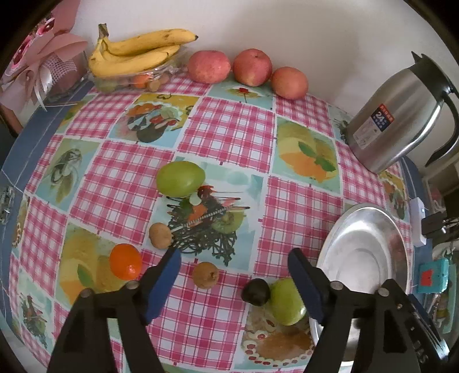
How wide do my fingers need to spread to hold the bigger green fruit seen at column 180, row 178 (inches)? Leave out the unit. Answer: 2.1
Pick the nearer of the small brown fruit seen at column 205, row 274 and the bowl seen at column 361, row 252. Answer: small brown fruit
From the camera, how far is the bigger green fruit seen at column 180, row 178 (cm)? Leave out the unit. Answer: 16.9
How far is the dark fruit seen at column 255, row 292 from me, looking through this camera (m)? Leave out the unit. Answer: 0.151
